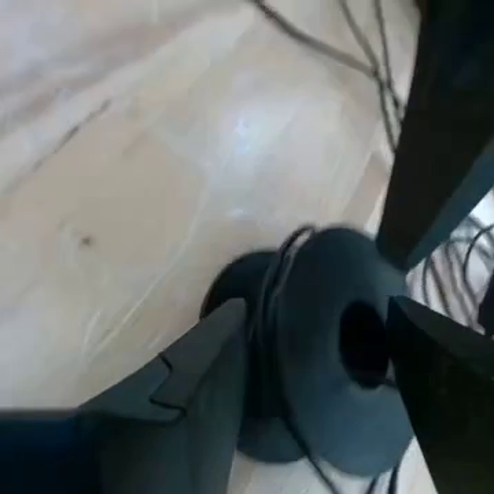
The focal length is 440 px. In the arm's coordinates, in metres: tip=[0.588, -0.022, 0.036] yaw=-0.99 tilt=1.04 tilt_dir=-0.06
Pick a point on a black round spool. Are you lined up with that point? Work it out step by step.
Black round spool: pixel (328, 351)
Where the gripper would land if lowered vertically: (297, 321)
Offset right in the picture ≈ 0.010 m
Offset up in the picture ≈ -0.007 m
Picture right, in the arm's axes = (cos(yaw), sin(yaw)) = (cos(-0.99), sin(-0.99)) = (0.549, -0.836)
Picture up, in the arm's axes = (-sin(yaw), cos(yaw)) = (0.836, 0.549)
Move = offset right × picture right + offset up × picture up = 0.010 × (0.549, -0.836) + (-0.007) × (0.836, 0.549) = (0.000, -0.012) m
Target = tip + move = (0.588, -0.022) + (0.000, -0.012) = (0.588, -0.034) m
Distance to move = √(0.000² + (-0.012)²) = 0.012 m
Lined up (within 0.02 m)? 0.012 < 0.02, so yes
